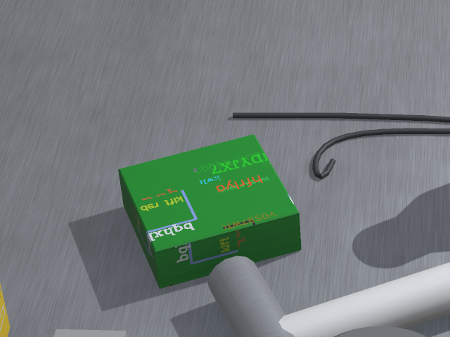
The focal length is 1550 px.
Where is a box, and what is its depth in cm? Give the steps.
Pixel: (209, 209)
Endpoints: (134, 230), (284, 188)
Span in the image = √((284 − 134)² + (230 − 188)²) = 156 px
True span ≈ 8.6 cm
Depth = focal length × true span ÷ span in the image = 1550 × 8.6 ÷ 156 = 85.4 cm
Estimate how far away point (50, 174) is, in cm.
89.9
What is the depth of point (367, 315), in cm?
75.9
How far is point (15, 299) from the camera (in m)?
0.819
